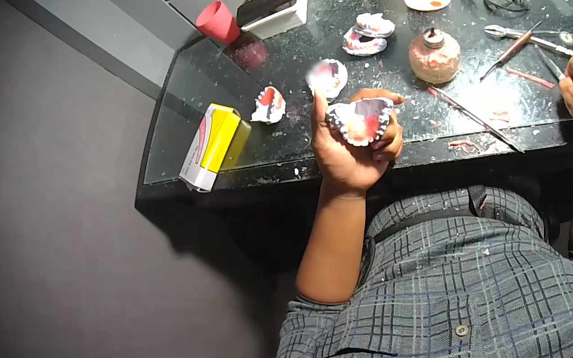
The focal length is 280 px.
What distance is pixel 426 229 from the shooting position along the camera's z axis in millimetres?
321

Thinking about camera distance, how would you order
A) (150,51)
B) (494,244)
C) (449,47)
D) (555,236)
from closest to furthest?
(494,244), (449,47), (555,236), (150,51)

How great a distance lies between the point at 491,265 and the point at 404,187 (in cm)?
23.2

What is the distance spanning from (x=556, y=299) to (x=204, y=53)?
834mm

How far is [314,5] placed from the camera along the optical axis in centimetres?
51.4

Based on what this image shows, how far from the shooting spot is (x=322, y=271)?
0.386m

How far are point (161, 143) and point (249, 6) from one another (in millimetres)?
386

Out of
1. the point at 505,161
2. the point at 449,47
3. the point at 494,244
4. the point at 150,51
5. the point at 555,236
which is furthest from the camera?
the point at 150,51

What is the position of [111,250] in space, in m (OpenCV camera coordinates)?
(-0.454, 0.182, 0.585)

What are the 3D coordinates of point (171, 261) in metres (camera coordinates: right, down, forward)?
(-0.361, 0.252, 0.774)

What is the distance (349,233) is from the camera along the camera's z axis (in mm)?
372

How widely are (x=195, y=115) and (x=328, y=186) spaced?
1.320ft

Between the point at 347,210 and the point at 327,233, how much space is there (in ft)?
0.143

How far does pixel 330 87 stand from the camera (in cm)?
39.9

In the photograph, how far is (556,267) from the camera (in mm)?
164

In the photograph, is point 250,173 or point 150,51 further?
point 150,51

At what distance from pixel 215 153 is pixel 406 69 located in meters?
0.354

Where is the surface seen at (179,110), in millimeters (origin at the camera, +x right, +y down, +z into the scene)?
(-274, -166, 646)

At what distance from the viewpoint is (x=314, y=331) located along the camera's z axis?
1.135 feet

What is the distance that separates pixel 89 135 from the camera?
23.18 inches

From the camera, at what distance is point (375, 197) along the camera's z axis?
483mm

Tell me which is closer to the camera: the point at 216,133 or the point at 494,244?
the point at 494,244

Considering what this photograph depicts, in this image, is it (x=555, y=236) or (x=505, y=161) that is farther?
(x=555, y=236)
